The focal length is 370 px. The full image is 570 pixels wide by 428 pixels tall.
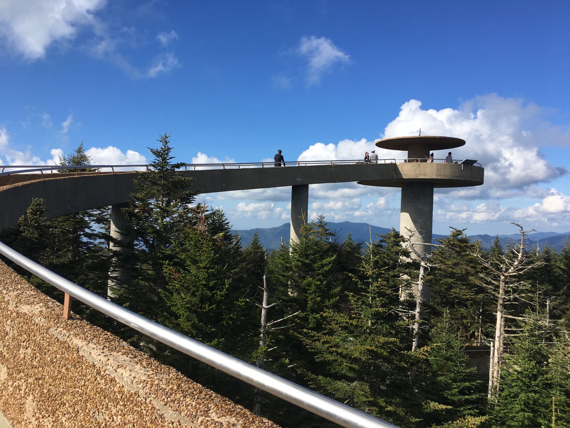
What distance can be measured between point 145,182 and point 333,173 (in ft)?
38.4

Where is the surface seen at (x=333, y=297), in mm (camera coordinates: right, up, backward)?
(2698, -4667, -20781)

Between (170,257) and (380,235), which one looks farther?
(380,235)

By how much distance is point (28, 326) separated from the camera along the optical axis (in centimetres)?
310

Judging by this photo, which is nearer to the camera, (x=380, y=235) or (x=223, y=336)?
(x=223, y=336)

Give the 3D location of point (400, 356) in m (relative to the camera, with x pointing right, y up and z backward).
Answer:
(4.58, -5.64, -14.70)

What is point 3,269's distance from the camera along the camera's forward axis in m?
4.28

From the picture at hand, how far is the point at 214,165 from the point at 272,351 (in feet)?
31.7

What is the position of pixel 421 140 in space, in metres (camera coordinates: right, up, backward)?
(9.96, 5.33, -26.97)

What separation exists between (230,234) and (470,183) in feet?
61.3

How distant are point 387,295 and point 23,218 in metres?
13.4

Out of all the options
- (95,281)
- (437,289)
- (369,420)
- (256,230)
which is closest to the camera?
(369,420)

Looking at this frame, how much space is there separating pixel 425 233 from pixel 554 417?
16.9 m

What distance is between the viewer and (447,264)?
3194 cm

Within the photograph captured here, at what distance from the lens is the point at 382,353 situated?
14188 mm

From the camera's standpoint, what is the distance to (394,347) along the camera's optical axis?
14.7 meters

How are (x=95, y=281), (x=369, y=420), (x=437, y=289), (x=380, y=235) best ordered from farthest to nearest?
(x=437, y=289)
(x=380, y=235)
(x=95, y=281)
(x=369, y=420)

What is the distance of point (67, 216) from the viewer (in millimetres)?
22969

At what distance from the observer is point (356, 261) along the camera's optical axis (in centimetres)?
3095

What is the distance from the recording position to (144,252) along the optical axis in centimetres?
1675

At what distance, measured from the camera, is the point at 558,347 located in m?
17.9

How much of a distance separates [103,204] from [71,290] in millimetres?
13851

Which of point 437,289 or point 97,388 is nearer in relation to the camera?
point 97,388
